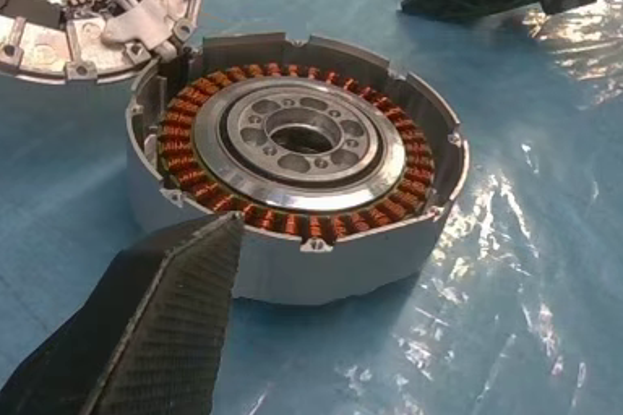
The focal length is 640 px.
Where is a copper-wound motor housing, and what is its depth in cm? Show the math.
Pixel: (338, 153)
Endpoints: (128, 169), (466, 169)
Span in pixels = 466 - 128 = 338 px
True span ≈ 9.4 cm
Depth = focal length × true span / span in pixels = 640 × 9.4 / 338 = 17.8 cm
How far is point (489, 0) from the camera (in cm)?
32.7
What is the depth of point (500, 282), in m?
0.209
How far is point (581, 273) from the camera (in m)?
0.223
